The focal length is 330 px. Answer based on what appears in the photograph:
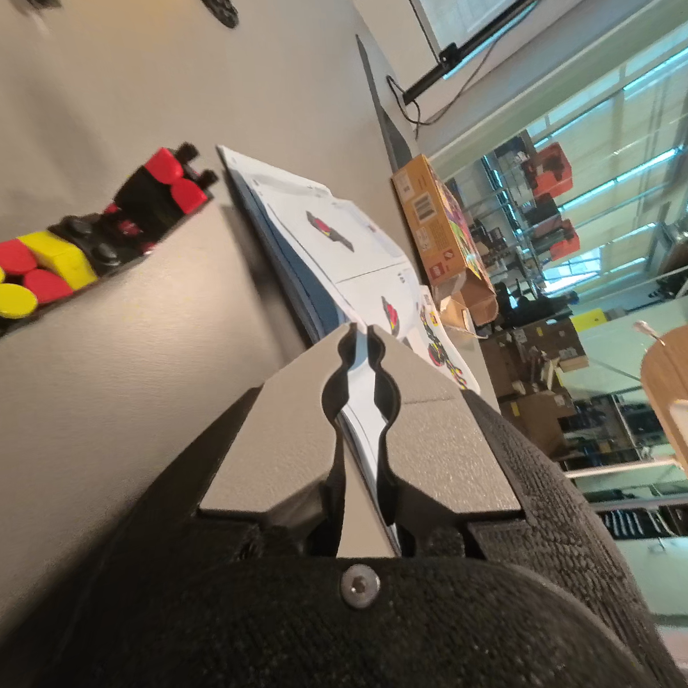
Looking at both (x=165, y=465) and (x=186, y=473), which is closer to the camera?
(x=186, y=473)

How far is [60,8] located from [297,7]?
32.1 cm

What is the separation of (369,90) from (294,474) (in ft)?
1.882

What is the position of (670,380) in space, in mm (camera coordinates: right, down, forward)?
(256, 29, 241)

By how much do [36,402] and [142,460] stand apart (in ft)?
0.095

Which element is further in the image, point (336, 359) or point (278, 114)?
point (278, 114)

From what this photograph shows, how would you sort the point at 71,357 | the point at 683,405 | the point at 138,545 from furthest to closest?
the point at 683,405 > the point at 71,357 > the point at 138,545

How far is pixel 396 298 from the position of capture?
22.7cm

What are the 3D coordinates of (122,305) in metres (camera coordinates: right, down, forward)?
(-0.070, -0.012, 0.111)

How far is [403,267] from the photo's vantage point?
10.09 inches

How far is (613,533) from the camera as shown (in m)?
3.606

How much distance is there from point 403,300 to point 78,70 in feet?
0.612

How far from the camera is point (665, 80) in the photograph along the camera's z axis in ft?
10.594

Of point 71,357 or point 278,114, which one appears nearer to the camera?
point 71,357

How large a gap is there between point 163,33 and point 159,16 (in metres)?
0.011

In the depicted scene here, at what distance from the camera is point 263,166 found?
0.651ft

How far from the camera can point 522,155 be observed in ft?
10.705

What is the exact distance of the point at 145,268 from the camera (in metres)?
0.121

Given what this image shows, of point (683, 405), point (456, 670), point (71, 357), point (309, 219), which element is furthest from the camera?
point (683, 405)

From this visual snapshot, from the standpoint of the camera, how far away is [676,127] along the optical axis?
12.302 feet

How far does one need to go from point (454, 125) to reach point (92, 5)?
3576mm

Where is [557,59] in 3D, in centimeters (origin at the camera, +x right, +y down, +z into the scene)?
(165.7, -218.5, 253.9)

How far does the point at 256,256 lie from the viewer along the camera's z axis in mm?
170
